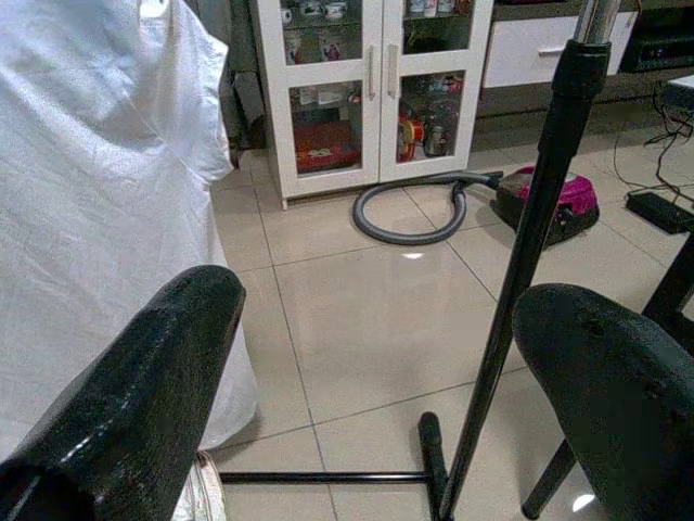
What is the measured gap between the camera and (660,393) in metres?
0.063

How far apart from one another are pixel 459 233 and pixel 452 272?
0.180m

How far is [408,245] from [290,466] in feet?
2.316

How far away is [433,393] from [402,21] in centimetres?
100.4

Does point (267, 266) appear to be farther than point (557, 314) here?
Yes

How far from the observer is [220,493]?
29.37 inches

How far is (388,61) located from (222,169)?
99.6 centimetres

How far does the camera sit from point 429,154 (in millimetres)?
1508

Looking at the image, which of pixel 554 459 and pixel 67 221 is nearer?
pixel 67 221

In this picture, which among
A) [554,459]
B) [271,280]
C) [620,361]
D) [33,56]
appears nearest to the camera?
[620,361]

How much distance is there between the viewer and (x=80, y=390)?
0.196ft

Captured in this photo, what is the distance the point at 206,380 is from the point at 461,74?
1.449m

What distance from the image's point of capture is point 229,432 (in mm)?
686

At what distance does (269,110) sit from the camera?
1325 millimetres

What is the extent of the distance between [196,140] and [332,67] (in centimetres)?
95.2

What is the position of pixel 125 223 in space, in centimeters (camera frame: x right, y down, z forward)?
(-21.4, -3.2, 42.2)

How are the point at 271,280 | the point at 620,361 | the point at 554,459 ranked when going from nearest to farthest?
the point at 620,361 < the point at 554,459 < the point at 271,280

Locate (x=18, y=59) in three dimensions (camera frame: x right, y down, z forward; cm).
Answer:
(-24.0, -14.4, 32.2)

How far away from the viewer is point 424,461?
789mm

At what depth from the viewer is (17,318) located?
41.6 centimetres

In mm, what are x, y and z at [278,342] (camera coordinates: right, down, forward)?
(-164, 205, 1044)

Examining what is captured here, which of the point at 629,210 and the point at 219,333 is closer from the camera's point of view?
the point at 219,333

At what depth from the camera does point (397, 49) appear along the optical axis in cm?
126.9
